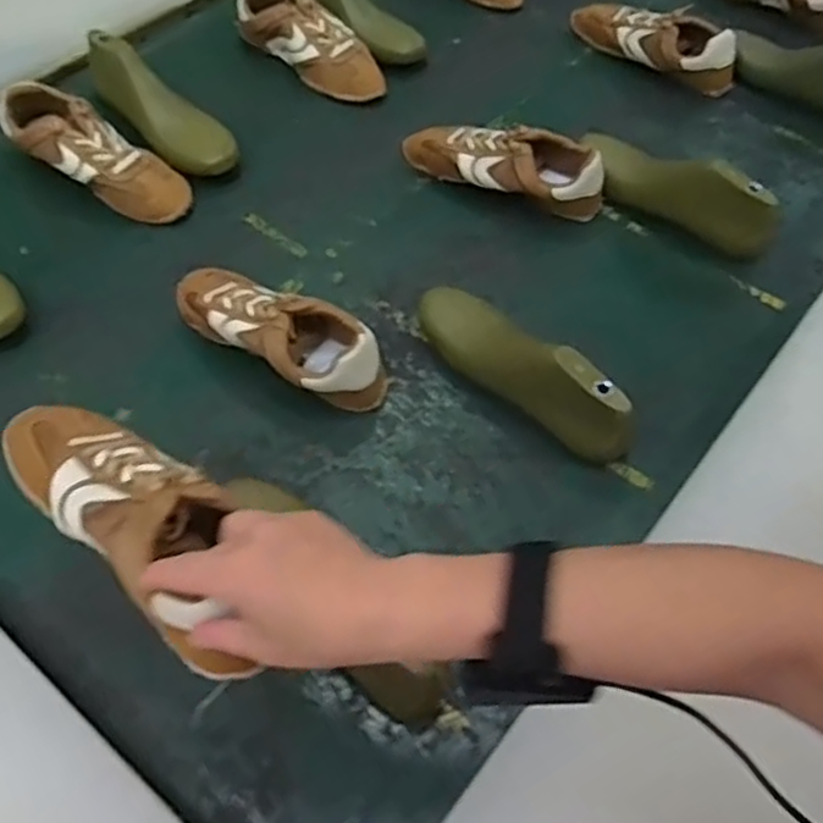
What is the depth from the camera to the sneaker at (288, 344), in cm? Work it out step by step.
Edge pixels: (177, 283), (387, 388)
True span parallel to the image plane ≈ 21.6 cm
Span in the image = √((387 - 177)² + (388 - 283)²) = 235 px
Focal length ≈ 800 px
Distance from the camera = focal length · true span / span in the image = 800 · 21.6 / 235 = 73.5 cm
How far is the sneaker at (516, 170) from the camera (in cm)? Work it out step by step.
Edge pixels: (403, 139), (602, 202)
True span parallel to the image plane ≈ 23.4 cm
Span in the image = √((602 - 403)² + (202 - 139)²) = 209 px
Distance from the camera = focal length · true span / span in the image = 800 · 23.4 / 209 = 89.6 cm
